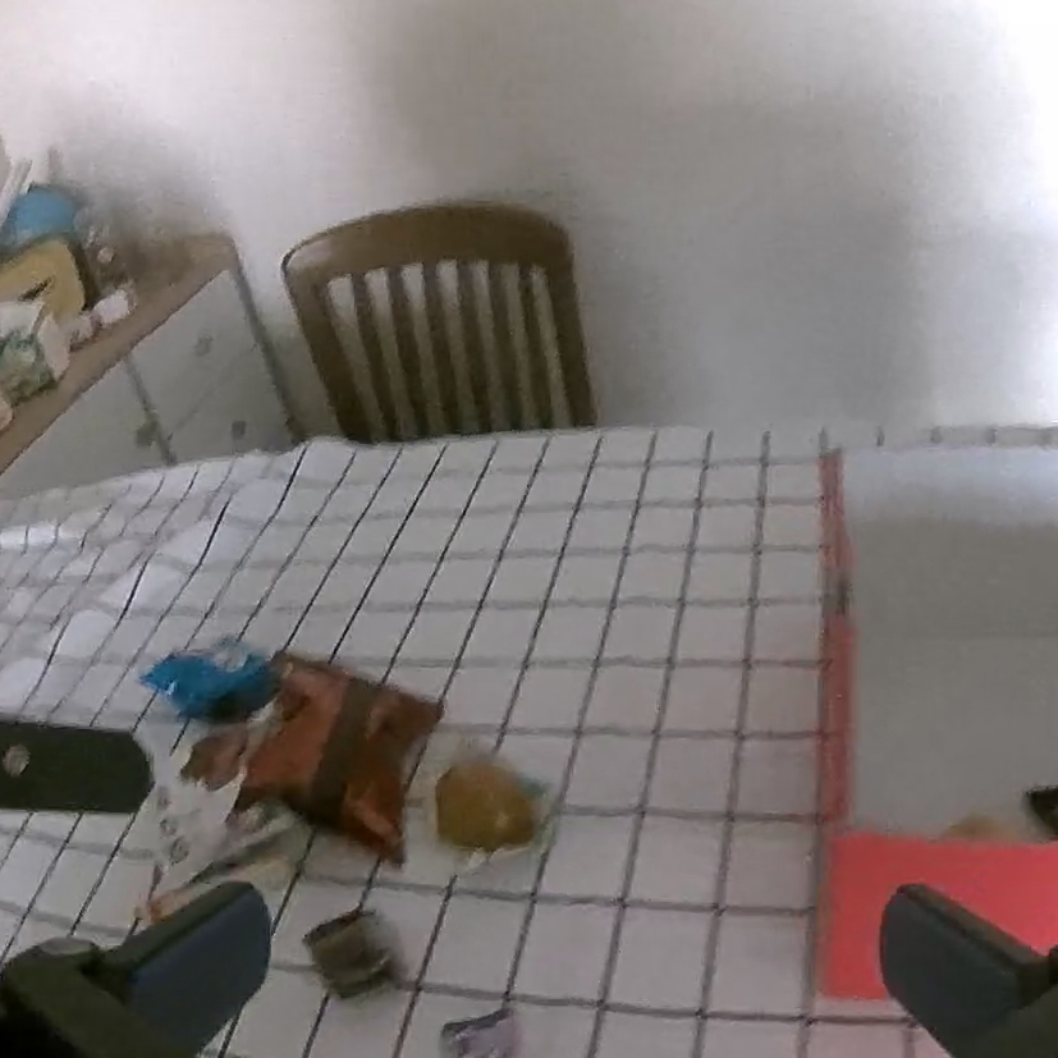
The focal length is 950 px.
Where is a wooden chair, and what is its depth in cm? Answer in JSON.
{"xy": [443, 317], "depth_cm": 122.4}
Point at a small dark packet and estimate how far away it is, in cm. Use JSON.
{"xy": [349, 953], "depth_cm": 35.4}
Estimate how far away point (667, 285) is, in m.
1.183
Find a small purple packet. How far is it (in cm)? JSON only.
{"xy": [485, 1050], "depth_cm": 32.8}
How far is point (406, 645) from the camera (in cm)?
52.0
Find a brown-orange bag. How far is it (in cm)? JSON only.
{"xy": [344, 751], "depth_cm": 40.7}
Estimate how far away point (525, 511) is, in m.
0.598
